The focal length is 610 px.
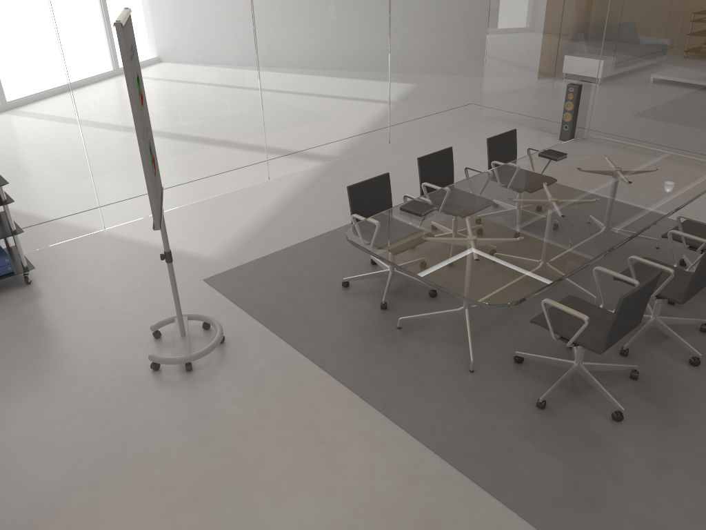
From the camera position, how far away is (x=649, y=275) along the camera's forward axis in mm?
3978

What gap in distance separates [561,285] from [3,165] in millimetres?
4613

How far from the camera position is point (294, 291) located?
472cm

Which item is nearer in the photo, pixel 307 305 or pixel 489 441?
pixel 489 441

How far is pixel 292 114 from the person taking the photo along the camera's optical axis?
678 cm

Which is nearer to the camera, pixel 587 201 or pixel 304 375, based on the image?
pixel 304 375

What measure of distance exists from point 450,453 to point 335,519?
72cm

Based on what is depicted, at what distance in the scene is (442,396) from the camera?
3.63 metres

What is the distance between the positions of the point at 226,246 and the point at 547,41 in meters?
5.06

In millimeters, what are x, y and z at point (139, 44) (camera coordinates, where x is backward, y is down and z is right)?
(-5426, -1955, -1894)

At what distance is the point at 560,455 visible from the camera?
320 centimetres

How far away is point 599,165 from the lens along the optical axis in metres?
4.95

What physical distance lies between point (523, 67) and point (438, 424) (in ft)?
20.3

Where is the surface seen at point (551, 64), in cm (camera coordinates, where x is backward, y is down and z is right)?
(-785, -257, 255)

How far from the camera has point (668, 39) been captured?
669 cm

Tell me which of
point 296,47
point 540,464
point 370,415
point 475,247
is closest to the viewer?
point 540,464

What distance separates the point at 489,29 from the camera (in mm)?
8378

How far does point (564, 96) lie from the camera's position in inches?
310

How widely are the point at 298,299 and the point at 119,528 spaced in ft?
6.95

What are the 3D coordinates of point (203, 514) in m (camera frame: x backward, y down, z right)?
(-2.93, 1.20, -0.72)

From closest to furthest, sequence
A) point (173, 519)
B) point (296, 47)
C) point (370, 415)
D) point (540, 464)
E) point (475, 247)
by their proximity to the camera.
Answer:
point (173, 519)
point (540, 464)
point (370, 415)
point (475, 247)
point (296, 47)

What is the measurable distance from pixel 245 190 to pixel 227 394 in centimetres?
334
